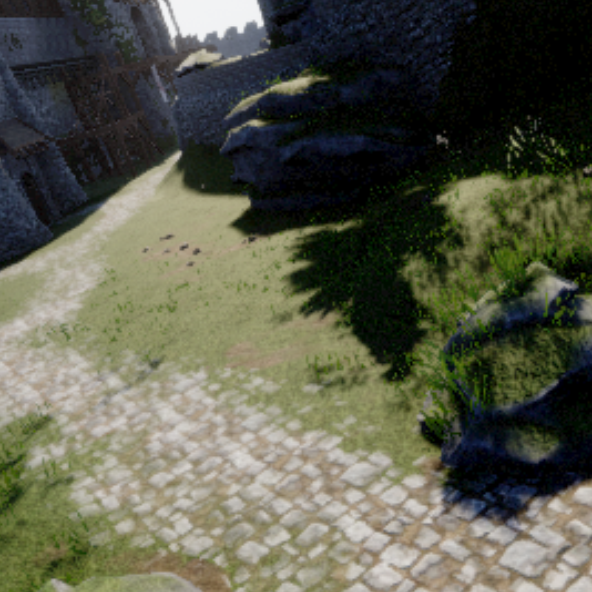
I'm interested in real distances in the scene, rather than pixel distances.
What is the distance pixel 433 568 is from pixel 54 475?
697 centimetres

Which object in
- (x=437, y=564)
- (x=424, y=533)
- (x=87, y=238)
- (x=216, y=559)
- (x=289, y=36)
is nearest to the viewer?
(x=437, y=564)

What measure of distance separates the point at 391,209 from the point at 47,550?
1177cm

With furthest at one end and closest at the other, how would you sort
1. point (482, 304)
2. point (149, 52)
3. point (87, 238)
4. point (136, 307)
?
point (149, 52) > point (87, 238) > point (136, 307) > point (482, 304)

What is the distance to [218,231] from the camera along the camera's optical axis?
25.7 meters

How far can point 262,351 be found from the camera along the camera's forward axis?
45.6 ft

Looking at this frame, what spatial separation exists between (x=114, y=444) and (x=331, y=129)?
14460 millimetres

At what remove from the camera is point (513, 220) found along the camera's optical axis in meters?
14.1

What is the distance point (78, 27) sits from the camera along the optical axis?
187 ft

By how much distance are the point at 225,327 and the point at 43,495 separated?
19.7ft

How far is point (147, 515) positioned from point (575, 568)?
5.75 metres

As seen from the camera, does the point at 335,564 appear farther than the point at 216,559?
No

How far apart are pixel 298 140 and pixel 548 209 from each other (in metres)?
12.0

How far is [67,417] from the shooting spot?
548 inches

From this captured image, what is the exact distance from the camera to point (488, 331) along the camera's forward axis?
29.9 feet

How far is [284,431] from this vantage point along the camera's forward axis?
34.8 ft

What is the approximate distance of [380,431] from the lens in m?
9.68

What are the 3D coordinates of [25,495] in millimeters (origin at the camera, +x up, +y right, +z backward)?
(-3094, -4006, -11138)

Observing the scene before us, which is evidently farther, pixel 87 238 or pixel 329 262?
pixel 87 238

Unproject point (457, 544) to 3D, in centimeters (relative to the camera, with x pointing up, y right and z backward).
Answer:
(-262, 171, -701)

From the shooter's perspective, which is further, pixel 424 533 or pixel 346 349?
pixel 346 349

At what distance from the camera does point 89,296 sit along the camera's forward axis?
2261 centimetres

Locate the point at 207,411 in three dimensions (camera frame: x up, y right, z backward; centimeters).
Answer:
(-201, -142, -1217)
